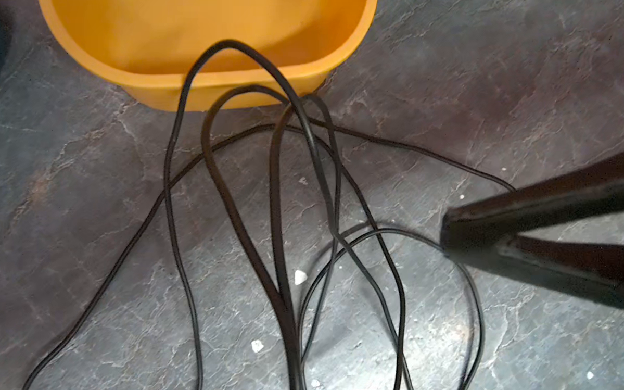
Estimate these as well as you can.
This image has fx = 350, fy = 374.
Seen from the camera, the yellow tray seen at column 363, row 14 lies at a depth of 186 millimetres.
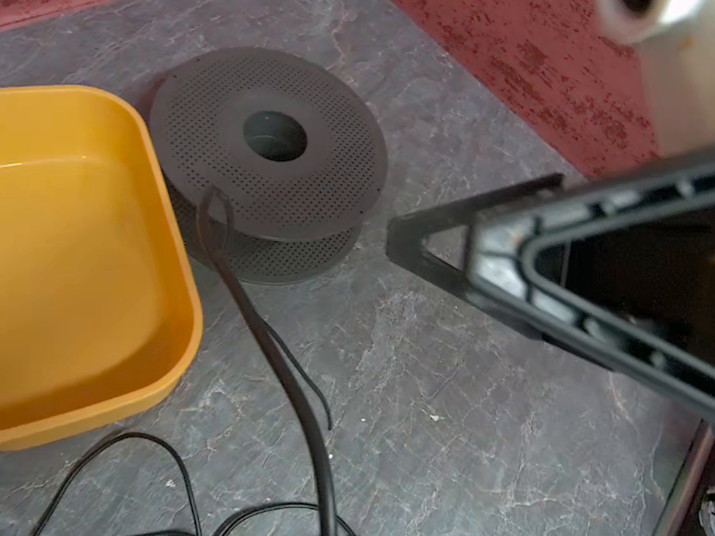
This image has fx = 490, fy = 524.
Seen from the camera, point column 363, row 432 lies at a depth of 382 millimetres.
